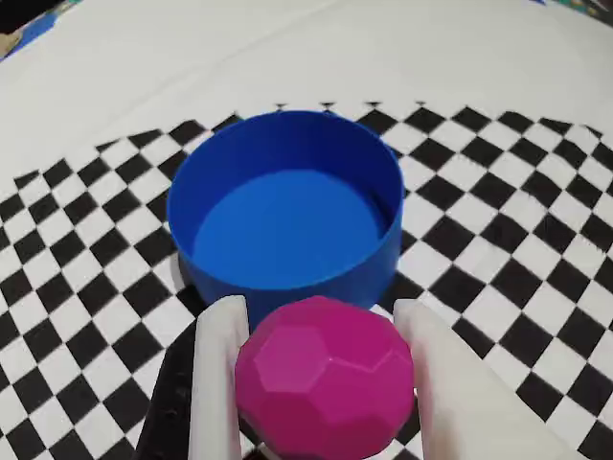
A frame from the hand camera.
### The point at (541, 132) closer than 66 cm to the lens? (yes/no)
Yes

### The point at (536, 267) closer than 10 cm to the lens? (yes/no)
No

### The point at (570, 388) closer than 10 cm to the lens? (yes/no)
No

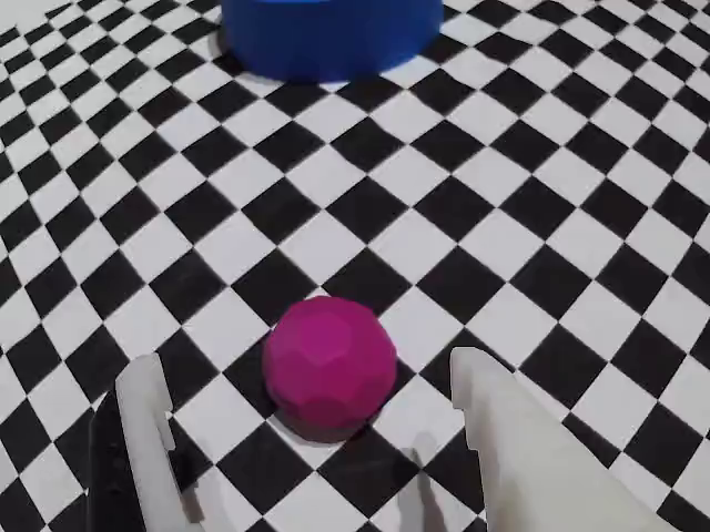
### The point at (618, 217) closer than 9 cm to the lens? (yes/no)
No

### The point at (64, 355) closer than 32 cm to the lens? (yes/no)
Yes

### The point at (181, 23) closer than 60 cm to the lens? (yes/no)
Yes

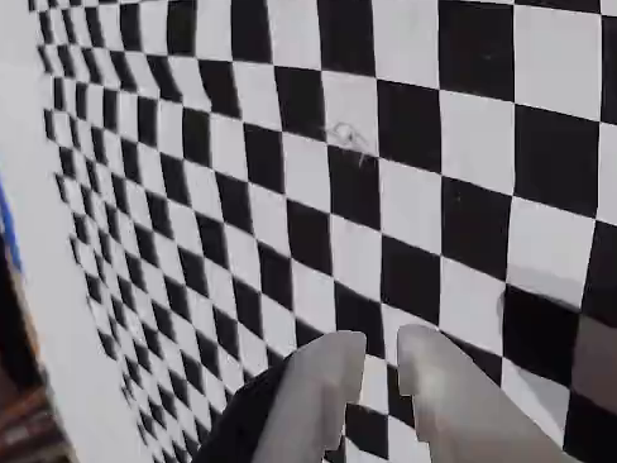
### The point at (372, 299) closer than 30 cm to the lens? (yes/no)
Yes

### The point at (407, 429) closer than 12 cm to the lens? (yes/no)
No

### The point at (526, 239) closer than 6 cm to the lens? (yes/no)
No

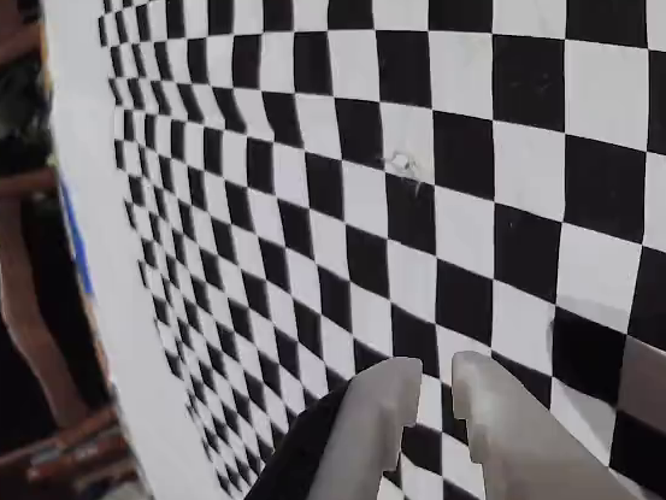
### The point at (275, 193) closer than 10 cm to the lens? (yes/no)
No

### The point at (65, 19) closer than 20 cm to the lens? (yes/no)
No

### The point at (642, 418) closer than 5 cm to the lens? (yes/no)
No

